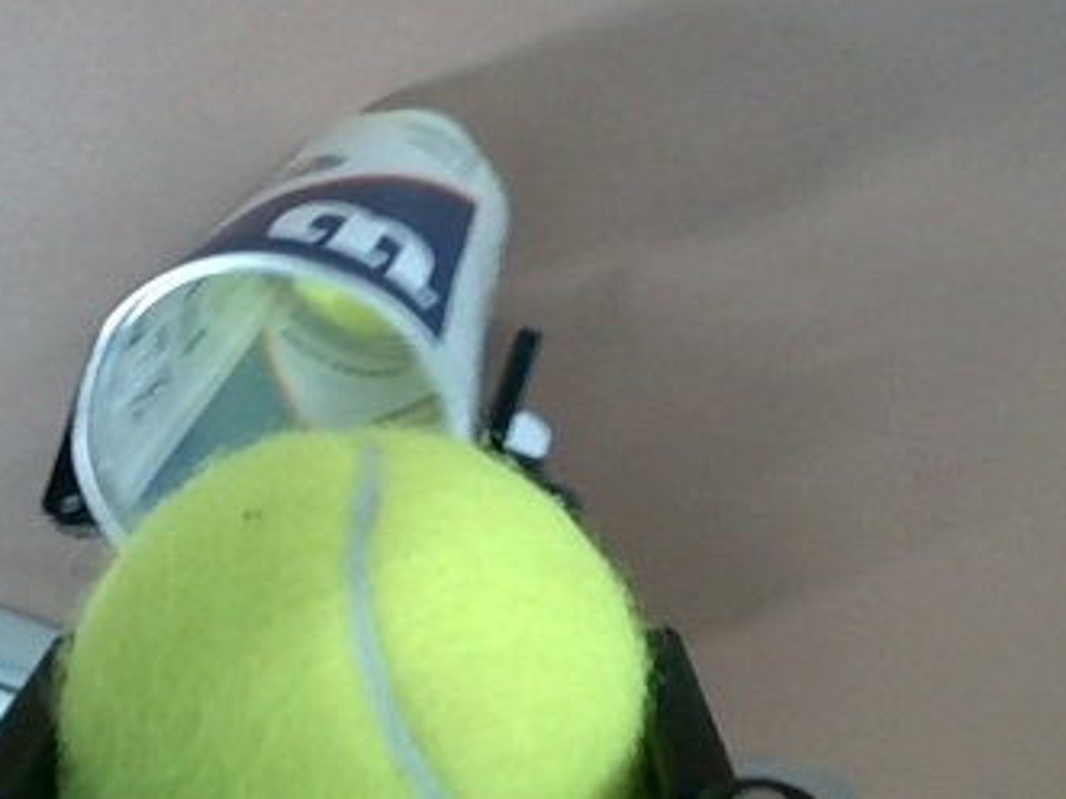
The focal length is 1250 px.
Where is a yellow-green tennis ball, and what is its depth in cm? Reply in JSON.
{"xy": [352, 713], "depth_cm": 11.2}
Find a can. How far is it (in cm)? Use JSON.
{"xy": [259, 349], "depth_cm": 30.8}
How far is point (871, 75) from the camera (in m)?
0.410
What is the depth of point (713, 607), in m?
0.465
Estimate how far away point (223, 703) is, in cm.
11.3
